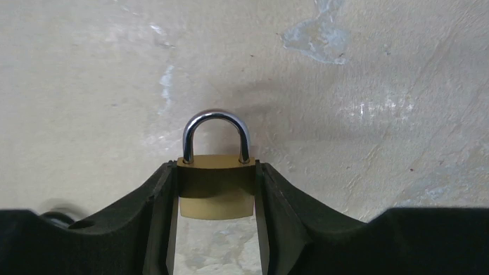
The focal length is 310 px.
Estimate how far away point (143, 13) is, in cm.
15.5
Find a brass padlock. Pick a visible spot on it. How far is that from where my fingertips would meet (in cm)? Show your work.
Where the fingertips would meet: pixel (218, 164), depth ≈ 14.8 cm
Brass padlock: pixel (215, 176), depth ≈ 14.1 cm
Ahead = object depth - fingertip depth = 14.1 - 14.8 = -0.7 cm
Right of the fingertips ≈ -0.1 cm
Down from the fingertips ≈ 0.4 cm
Total distance = √(ahead² + right² + down²) = √((-0.7)² + (-0.1)² + 0.4²) = 0.8 cm
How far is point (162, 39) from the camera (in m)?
0.158
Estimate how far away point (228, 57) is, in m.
0.156
